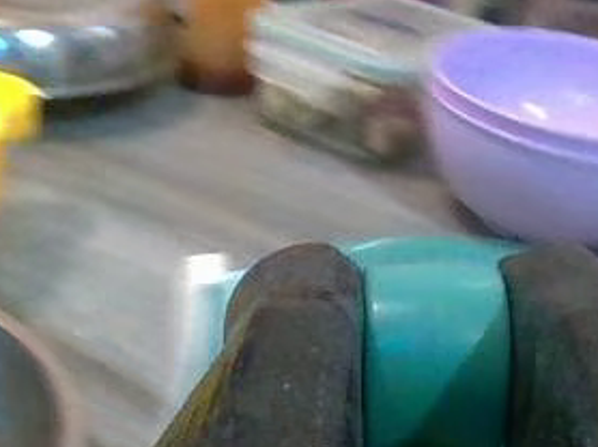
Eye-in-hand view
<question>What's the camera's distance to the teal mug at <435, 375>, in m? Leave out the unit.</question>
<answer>0.082</answer>
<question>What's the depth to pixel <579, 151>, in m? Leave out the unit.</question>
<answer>0.362</answer>
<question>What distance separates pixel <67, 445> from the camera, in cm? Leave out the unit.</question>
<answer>22.0</answer>
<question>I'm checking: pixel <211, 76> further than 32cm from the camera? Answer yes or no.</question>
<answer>Yes.</answer>
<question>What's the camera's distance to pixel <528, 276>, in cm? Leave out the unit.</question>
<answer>8.6</answer>
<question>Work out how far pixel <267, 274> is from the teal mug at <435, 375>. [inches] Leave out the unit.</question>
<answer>0.8</answer>
